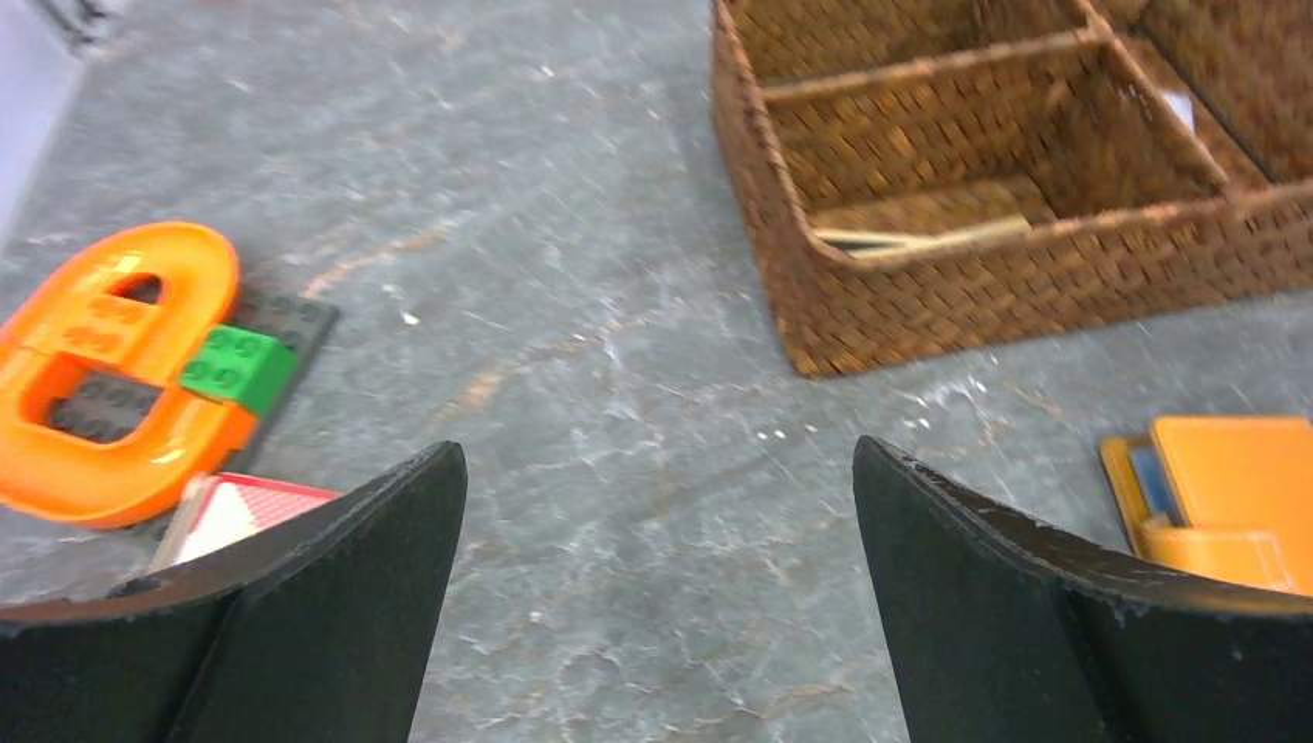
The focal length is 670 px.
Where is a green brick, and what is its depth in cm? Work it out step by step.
Position in the image: (239, 370)
Endpoints: (228, 398), (252, 333)
Apparent span = √((252 − 228)² + (398 − 333)²) = 69 px
Actual span ≈ 3.0 cm
Depth = focal length × actual span / apparent span = 670 × 3.0 / 69 = 29.1 cm
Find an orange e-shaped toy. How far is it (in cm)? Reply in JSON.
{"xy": [75, 480], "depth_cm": 26.5}
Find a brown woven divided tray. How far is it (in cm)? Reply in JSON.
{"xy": [928, 116], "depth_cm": 29.5}
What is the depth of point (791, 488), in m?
0.270
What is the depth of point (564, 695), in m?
0.239
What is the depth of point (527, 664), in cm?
24.5
